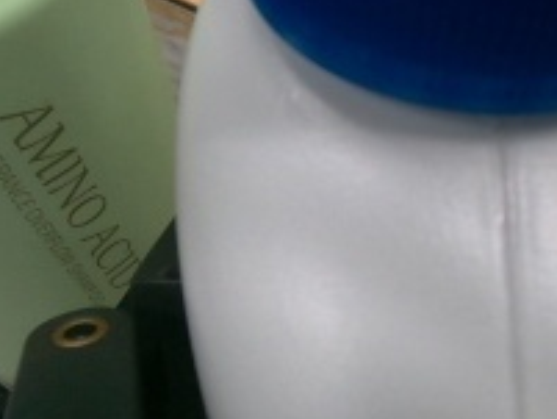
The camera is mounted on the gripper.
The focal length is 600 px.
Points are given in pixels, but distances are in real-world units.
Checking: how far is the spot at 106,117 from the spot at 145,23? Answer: 22 mm
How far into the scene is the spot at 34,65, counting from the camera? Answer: 95 mm
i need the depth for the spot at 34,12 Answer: 91 mm
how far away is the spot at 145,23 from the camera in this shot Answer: 120 mm
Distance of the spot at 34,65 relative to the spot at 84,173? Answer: 25 mm
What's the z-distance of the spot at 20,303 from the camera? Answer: 131 mm
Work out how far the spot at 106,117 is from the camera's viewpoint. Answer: 112 mm
